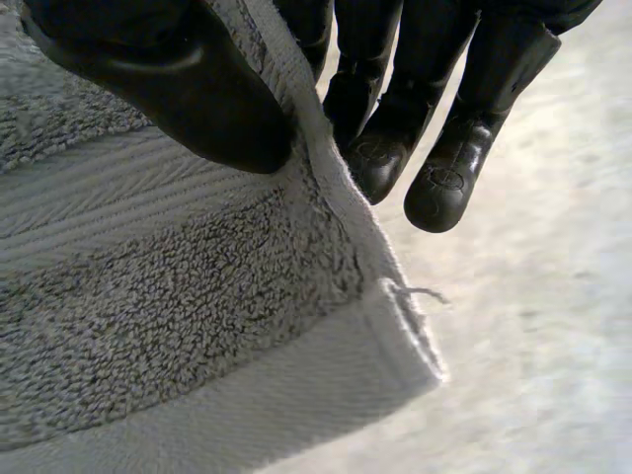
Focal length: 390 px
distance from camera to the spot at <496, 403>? 58.3 centimetres.
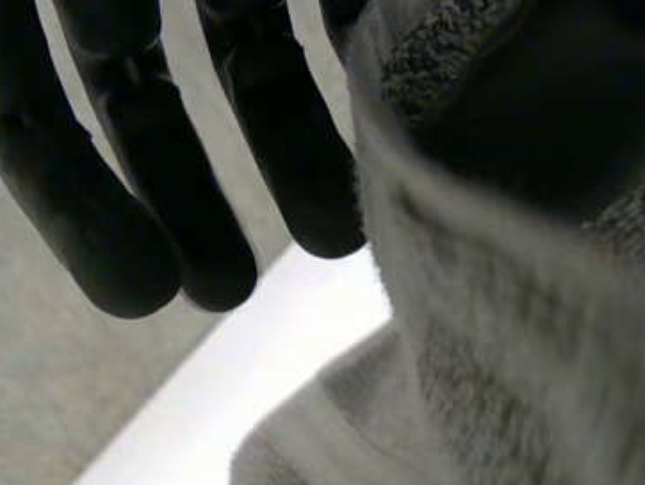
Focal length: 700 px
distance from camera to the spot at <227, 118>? 68.5 centimetres.
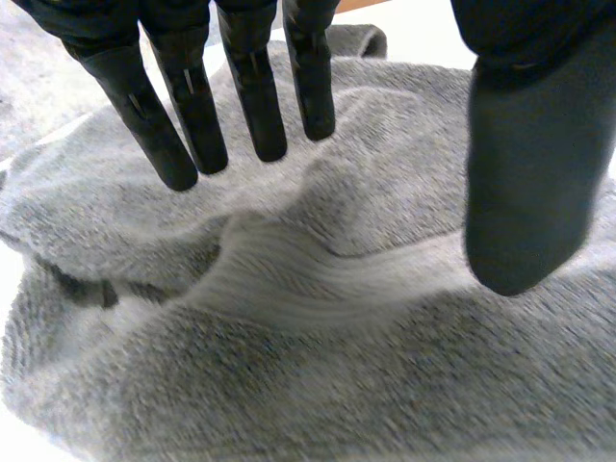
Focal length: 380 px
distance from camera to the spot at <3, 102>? 61.6 centimetres.
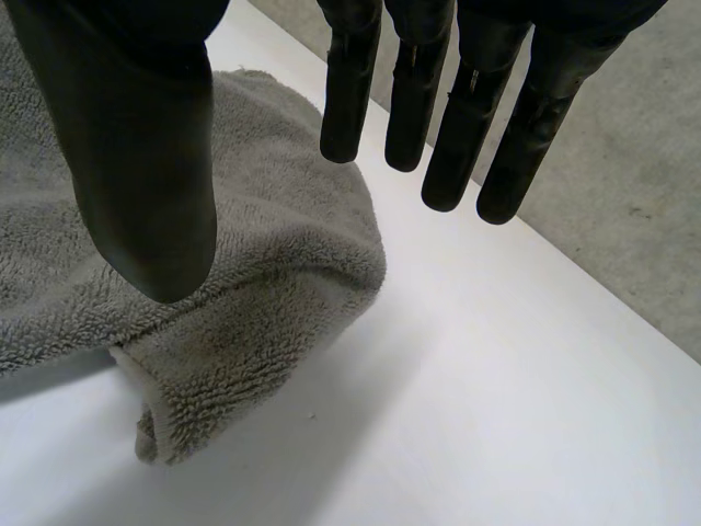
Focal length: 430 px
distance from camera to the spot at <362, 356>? 26.3 centimetres.
